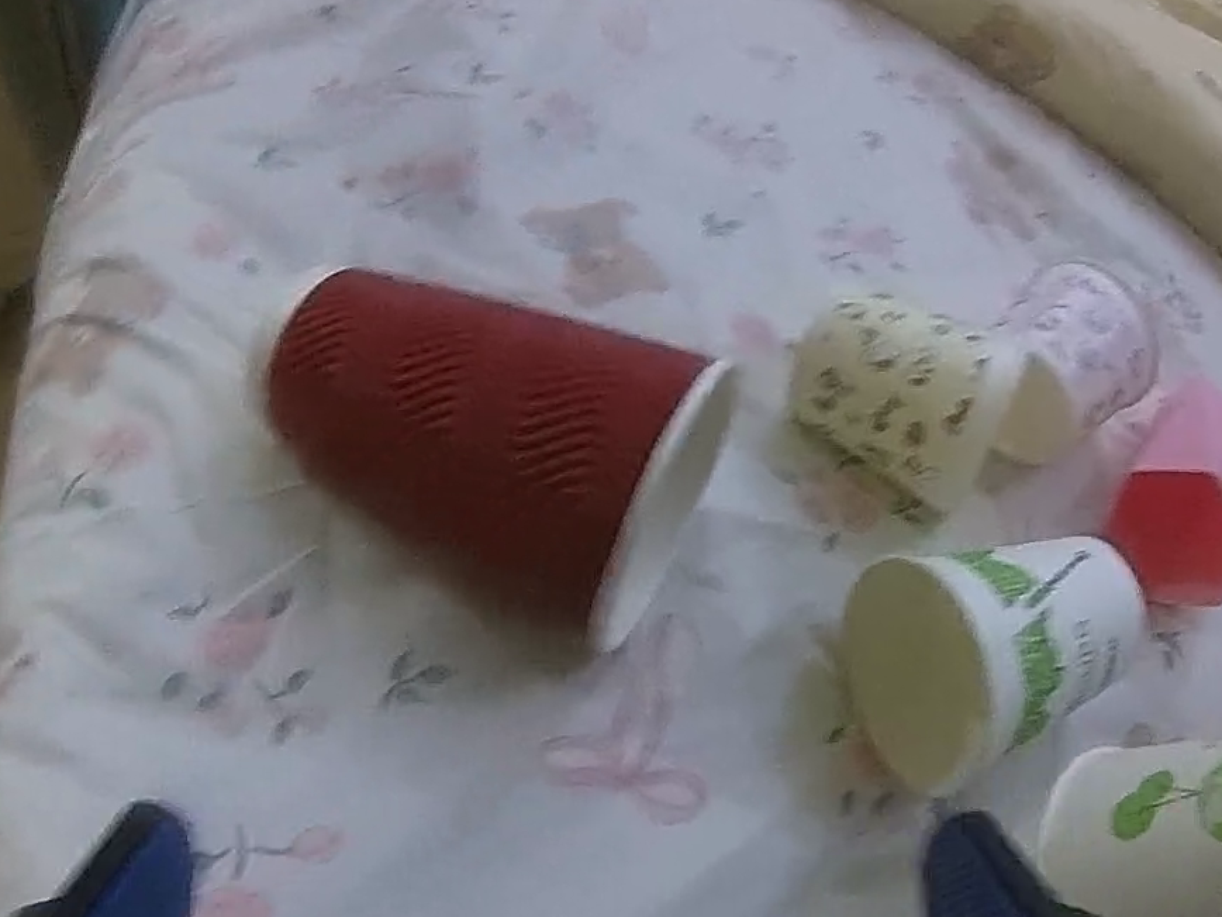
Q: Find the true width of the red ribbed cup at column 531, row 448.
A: roughly 7.1 cm
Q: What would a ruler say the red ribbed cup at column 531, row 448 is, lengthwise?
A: roughly 13.4 cm
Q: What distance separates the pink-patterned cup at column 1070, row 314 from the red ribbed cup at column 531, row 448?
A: roughly 22.0 cm
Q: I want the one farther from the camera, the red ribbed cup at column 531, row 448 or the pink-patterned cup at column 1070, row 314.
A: the pink-patterned cup
